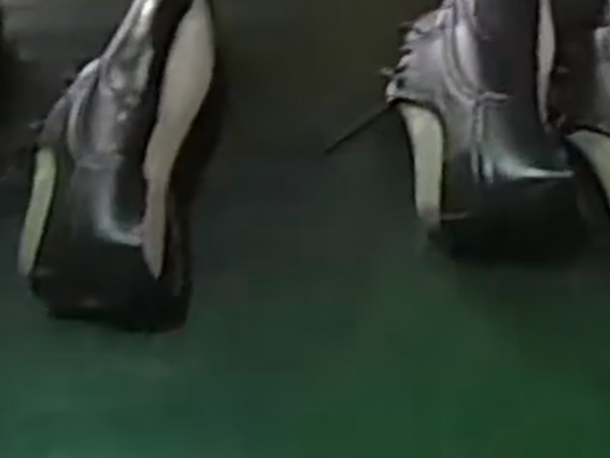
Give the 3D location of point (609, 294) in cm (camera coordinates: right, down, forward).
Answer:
(18.6, 4.0, 64.0)

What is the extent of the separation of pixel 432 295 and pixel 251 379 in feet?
0.43

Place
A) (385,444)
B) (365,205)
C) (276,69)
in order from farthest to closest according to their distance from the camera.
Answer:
1. (276,69)
2. (365,205)
3. (385,444)

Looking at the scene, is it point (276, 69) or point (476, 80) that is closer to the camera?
point (476, 80)

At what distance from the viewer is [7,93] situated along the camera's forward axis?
0.74 metres

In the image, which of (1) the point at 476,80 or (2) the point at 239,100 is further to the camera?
(2) the point at 239,100

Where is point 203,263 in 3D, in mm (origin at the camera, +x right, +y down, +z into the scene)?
(-68, 23, 685)

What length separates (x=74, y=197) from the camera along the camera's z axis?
0.63 meters

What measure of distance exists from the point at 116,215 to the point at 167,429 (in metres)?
0.13

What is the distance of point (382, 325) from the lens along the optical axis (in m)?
0.67

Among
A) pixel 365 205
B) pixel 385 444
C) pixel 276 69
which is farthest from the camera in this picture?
pixel 276 69

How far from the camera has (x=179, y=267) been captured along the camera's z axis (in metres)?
0.64

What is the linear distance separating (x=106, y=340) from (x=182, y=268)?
0.07 meters

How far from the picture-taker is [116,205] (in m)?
0.61

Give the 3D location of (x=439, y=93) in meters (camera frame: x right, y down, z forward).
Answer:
(0.088, -0.088, 0.678)

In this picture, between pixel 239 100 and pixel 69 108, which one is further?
pixel 239 100

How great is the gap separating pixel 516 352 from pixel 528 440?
5.7 cm

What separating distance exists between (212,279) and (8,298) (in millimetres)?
134

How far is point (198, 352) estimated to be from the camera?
0.65 meters

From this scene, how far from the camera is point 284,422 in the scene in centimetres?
62.9

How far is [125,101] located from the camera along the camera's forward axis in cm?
64.3

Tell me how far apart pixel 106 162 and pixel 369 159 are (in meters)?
0.19

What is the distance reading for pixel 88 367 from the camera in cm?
64.4
